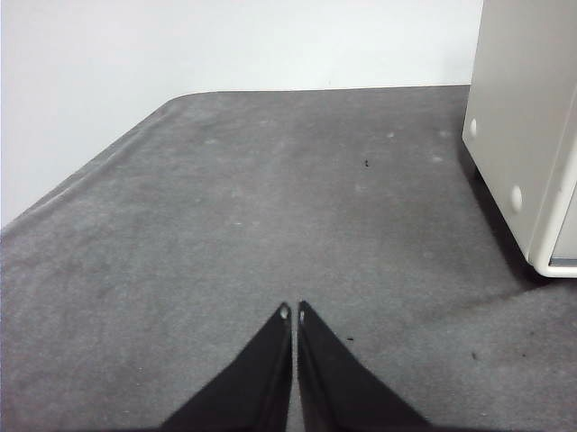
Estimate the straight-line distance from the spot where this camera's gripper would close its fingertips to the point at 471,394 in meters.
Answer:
0.15

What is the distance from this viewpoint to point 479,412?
0.697ft

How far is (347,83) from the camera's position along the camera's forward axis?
681mm

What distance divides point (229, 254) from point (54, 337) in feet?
0.44

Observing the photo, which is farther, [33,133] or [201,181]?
[33,133]

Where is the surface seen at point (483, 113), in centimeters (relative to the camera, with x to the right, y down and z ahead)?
(16.0, -8.8, 35.0)

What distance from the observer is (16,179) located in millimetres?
835

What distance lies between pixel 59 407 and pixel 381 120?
0.48 metres

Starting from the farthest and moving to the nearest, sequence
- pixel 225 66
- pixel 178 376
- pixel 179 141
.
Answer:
pixel 225 66
pixel 179 141
pixel 178 376

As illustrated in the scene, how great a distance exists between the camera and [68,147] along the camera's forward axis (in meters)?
0.79

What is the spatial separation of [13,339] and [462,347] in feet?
0.96

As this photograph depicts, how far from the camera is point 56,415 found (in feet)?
0.75

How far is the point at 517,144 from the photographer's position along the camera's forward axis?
275mm

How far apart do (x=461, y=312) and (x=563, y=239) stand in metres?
0.07

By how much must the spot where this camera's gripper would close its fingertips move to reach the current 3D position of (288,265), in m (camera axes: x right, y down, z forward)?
(-0.006, 0.012, 0.189)

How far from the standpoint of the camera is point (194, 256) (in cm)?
34.0

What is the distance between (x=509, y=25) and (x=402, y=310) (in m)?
0.21

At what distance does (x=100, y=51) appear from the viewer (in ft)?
2.27

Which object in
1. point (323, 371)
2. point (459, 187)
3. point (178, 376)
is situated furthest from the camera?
point (459, 187)

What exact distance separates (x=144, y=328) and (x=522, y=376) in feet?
0.77

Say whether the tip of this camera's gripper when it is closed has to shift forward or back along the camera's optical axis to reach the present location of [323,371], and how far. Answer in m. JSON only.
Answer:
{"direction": "back", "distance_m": 0.052}

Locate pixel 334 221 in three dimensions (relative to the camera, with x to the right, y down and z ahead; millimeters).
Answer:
(36, 5, 367)

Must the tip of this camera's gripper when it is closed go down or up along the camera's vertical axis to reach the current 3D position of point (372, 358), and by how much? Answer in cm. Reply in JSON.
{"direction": "down", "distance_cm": 5.8}

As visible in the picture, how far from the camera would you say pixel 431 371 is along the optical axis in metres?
0.23

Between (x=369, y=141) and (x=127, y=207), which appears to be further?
(x=369, y=141)

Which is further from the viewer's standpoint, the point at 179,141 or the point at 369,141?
the point at 179,141

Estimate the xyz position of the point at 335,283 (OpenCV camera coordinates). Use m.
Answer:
(0.030, 0.049, 0.301)
